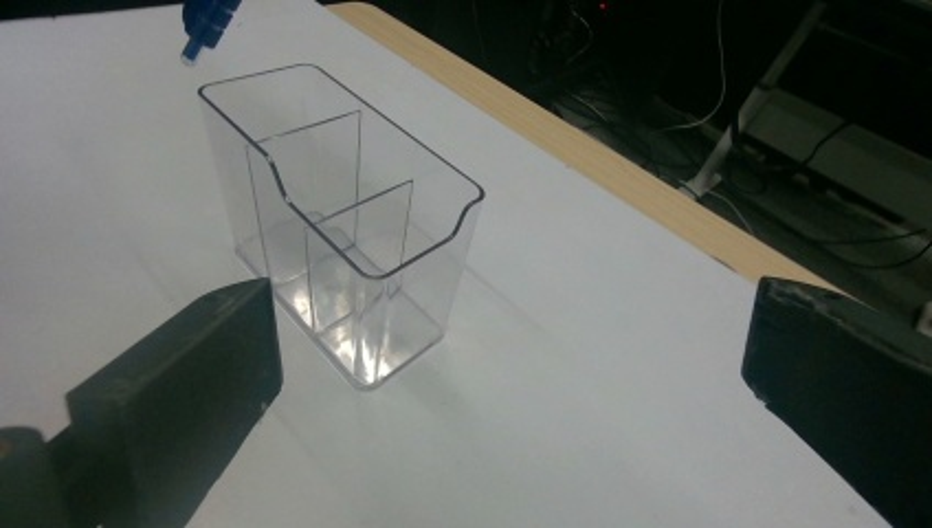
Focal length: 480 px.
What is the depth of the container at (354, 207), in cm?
22.2
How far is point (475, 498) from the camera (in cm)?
20.8
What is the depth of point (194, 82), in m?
0.389
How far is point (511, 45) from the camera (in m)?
1.503
